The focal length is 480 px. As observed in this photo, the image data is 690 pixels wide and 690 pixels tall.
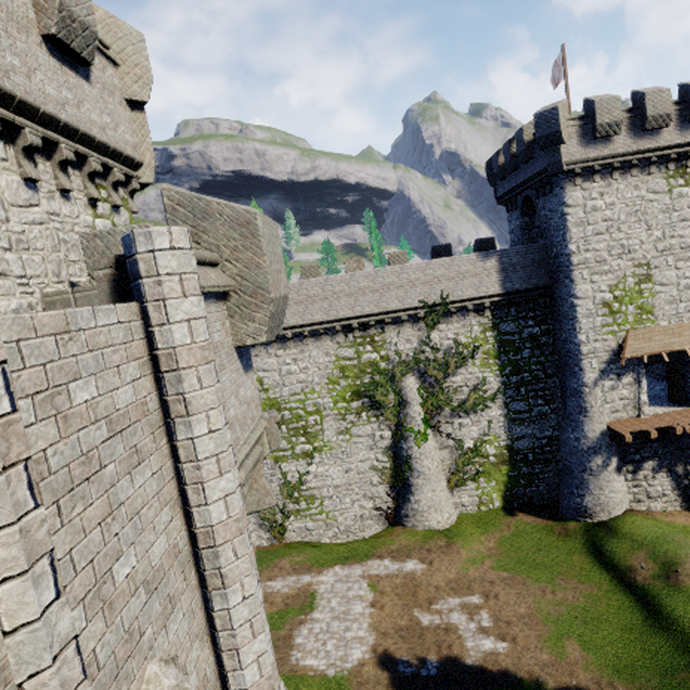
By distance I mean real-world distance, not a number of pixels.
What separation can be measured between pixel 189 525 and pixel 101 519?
1.57 m

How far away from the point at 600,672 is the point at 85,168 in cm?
2365

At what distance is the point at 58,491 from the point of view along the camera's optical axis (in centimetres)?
348

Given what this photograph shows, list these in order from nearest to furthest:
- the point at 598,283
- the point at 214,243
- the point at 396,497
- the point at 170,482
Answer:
the point at 170,482 → the point at 214,243 → the point at 598,283 → the point at 396,497

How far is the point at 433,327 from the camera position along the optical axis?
28546 millimetres

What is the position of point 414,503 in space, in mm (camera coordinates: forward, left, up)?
(29022, -4306, -9662)

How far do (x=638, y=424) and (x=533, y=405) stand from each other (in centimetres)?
594

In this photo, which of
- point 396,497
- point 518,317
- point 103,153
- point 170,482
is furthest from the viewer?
point 396,497

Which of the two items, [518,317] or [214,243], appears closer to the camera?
[214,243]

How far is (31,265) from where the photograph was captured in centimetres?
881

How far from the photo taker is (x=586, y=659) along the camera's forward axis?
61.0ft

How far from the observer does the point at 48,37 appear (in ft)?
31.2

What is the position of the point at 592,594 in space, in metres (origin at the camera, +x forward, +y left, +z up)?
(22.12, -11.86, -11.88)

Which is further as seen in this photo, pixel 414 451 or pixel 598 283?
pixel 414 451

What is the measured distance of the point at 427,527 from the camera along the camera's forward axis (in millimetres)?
28941

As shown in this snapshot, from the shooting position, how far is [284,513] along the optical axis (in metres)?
30.4

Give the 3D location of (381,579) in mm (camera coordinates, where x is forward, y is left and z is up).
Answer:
(25095, -1986, -12270)

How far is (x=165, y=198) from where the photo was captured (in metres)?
6.47

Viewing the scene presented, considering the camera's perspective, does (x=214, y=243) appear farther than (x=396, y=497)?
No

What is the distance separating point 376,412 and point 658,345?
53.3 feet

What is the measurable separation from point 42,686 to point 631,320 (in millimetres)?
28665

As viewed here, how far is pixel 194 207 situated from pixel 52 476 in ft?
13.4

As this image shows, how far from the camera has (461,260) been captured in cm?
2756
